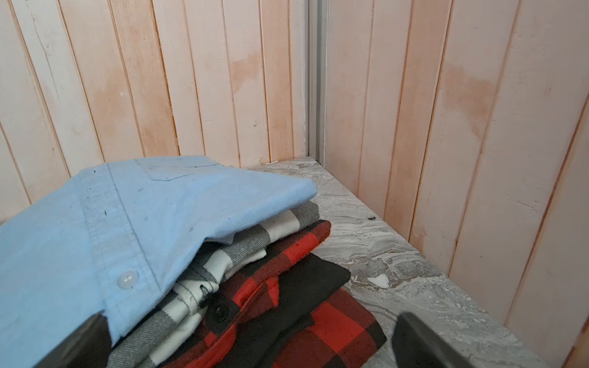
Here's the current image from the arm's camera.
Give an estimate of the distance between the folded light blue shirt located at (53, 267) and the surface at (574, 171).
0.41m
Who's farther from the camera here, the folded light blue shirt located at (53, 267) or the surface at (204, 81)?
The surface at (204, 81)
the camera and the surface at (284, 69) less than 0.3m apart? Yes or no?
No
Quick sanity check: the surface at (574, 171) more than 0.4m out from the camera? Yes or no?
No
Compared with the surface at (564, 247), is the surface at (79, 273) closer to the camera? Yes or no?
Yes
